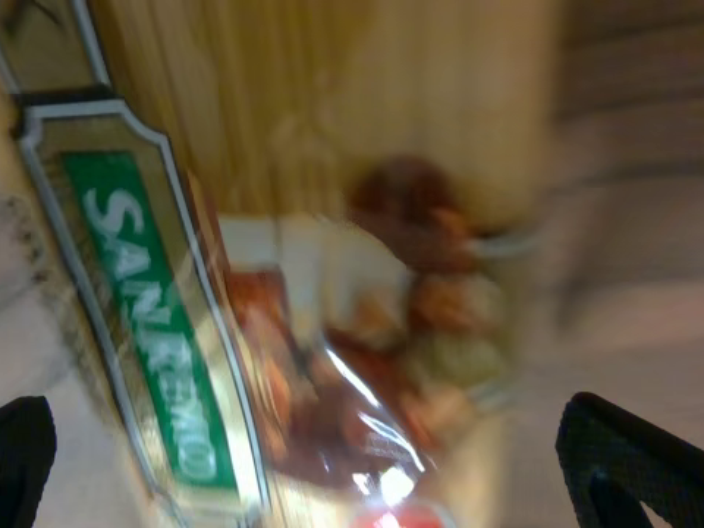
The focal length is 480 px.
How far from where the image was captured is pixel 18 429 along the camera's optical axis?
0.255 ft

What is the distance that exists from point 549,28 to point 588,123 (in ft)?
0.060

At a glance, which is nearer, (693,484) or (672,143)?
(693,484)

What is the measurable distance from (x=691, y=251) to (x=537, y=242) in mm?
30

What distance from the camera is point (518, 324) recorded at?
108 mm

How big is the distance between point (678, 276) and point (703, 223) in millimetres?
12

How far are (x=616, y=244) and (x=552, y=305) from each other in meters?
0.018

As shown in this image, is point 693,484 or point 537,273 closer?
point 693,484

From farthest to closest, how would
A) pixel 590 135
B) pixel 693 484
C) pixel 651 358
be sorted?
pixel 651 358 > pixel 590 135 > pixel 693 484

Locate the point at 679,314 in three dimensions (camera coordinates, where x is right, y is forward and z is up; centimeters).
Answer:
(7.0, 10.8, -1.1)

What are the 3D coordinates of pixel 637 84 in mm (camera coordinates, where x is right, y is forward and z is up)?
(47, 84, 30)

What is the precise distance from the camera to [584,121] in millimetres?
86

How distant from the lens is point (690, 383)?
0.118 m

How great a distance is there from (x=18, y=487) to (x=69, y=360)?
0.126 feet

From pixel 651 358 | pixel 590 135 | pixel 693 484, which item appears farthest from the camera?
pixel 651 358

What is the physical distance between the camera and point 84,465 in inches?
5.19

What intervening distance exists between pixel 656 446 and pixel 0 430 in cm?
10.1

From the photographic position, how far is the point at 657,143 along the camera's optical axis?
0.089 m

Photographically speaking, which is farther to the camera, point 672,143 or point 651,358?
point 651,358

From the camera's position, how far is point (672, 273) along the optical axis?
102mm

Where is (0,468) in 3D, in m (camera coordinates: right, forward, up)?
(-0.058, 0.073, -0.034)

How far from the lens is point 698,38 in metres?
0.081

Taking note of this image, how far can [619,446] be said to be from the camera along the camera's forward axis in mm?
78
